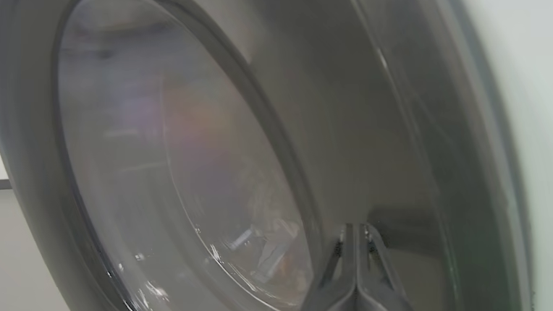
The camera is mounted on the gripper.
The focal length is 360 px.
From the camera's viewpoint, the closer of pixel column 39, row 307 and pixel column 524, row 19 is pixel column 524, row 19.
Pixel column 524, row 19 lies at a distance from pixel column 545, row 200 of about 0.049 meters.
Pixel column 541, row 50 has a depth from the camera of 0.080 meters.
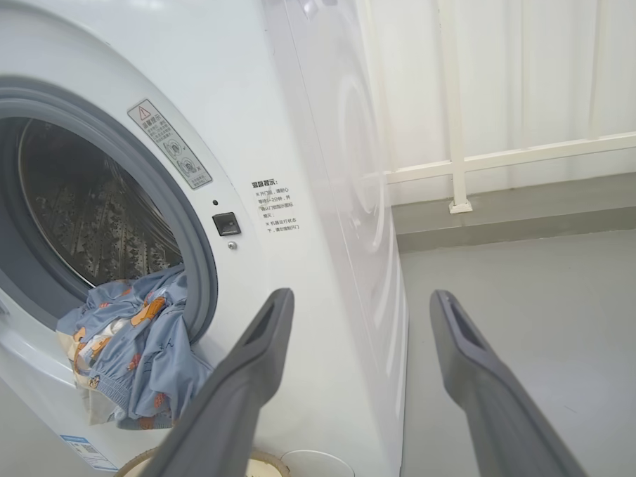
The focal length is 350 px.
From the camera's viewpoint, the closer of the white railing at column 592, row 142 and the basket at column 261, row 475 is the basket.
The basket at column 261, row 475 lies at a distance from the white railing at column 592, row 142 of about 1.089 meters.
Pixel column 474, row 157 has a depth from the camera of 0.962 meters.
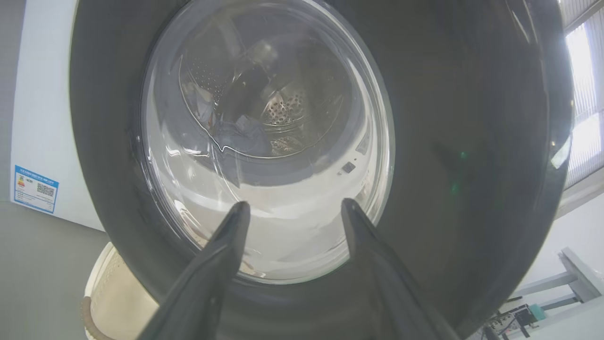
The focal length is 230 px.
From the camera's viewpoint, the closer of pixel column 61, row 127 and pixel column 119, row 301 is pixel column 61, row 127.
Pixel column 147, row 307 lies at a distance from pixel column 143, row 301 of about 0.017 meters.
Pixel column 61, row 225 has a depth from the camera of 0.447 meters.
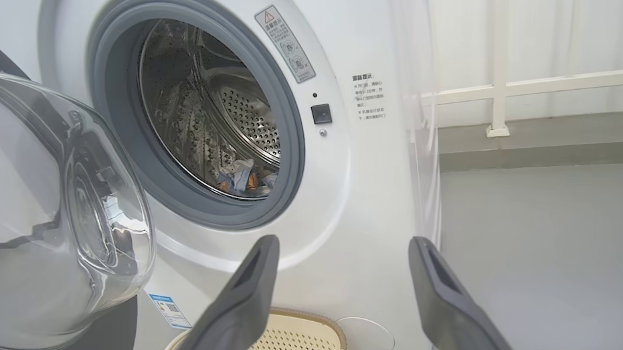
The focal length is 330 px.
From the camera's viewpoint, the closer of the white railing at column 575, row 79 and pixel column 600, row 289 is pixel column 600, row 289.
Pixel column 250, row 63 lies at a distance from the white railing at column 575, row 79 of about 0.988 meters.
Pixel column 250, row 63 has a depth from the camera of 0.367 meters.
